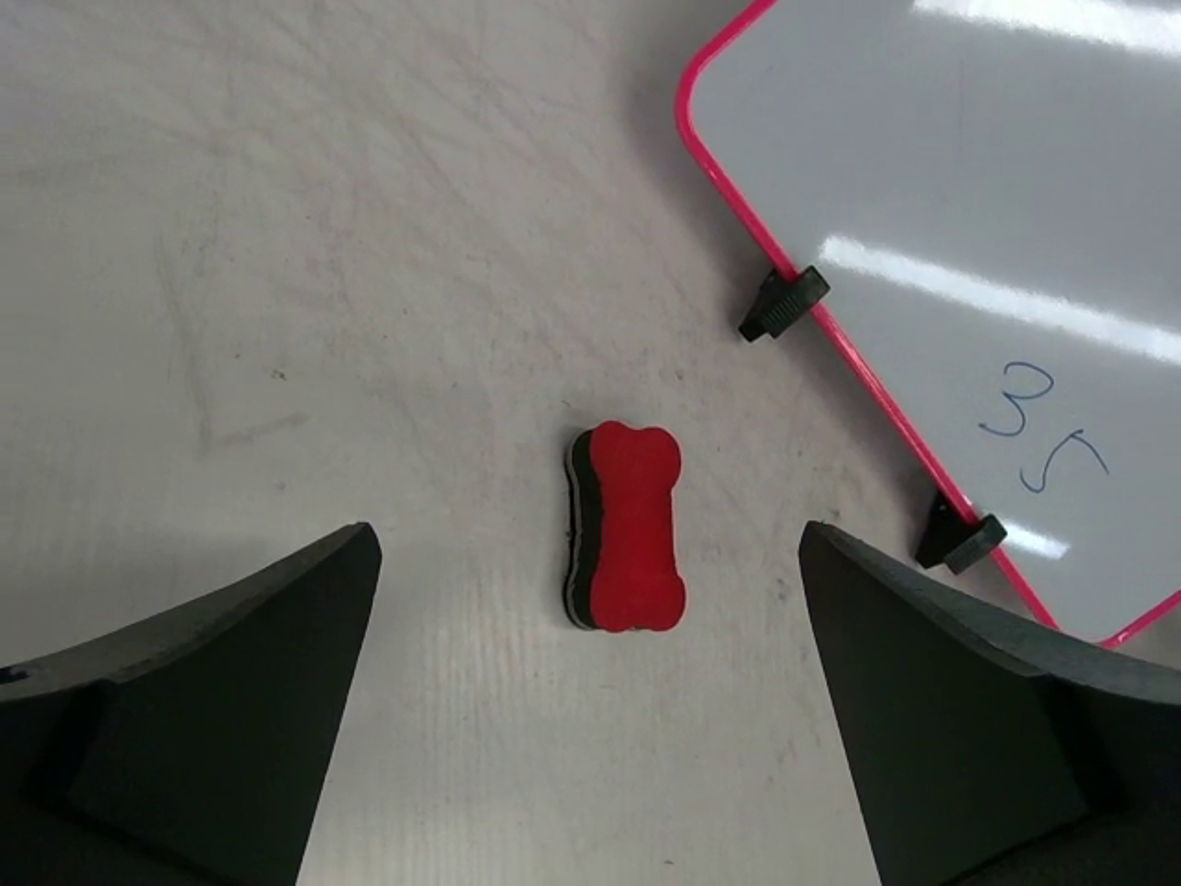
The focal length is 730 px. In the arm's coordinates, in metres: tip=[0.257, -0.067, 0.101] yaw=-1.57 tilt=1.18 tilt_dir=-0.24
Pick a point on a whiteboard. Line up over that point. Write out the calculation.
Whiteboard: at (969, 157)
Where the gripper would land: (439, 568)
Offset right in the image ≈ 0.189 m
Offset up in the image ≈ 0.167 m
Image right, in the arm's axes = (cos(yaw), sin(yaw)) = (cos(-1.57), sin(-1.57)) = (0.001, -1.000)
Image up, in the arm's axes = (-sin(yaw), cos(yaw)) = (1.000, 0.001)
Move = offset right · image right + offset up · image up = 0.189 · (0.001, -1.000) + 0.167 · (1.000, 0.001) = (0.167, -0.189) m
New position = tip + move = (0.257, -0.067) + (0.167, -0.189) = (0.424, -0.256) m
Length of the move = √(0.167² + (-0.189)²) = 0.252 m
Already lined up (within 0.02 m)? 0.252 ≥ 0.02, so no
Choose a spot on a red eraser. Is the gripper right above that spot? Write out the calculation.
Red eraser: at (624, 586)
Where the gripper would land: (439, 568)
Offset right in the image ≈ 0.057 m
Offset up in the image ≈ -0.005 m
Image right, in the arm's axes = (cos(yaw), sin(yaw)) = (cos(-1.57), sin(-1.57)) = (0.001, -1.000)
Image up, in the arm's axes = (-sin(yaw), cos(yaw)) = (1.000, 0.001)
Move = offset right · image right + offset up · image up = 0.057 · (0.001, -1.000) + (-0.005) · (1.000, 0.001) = (-0.005, -0.057) m
New position = tip + move = (0.257, -0.067) + (-0.005, -0.057) = (0.252, -0.124) m
Length of the move = √((-0.005)² + (-0.057)²) = 0.057 m
Lined up (within 0.02 m)? 0.057 ≥ 0.02, so no
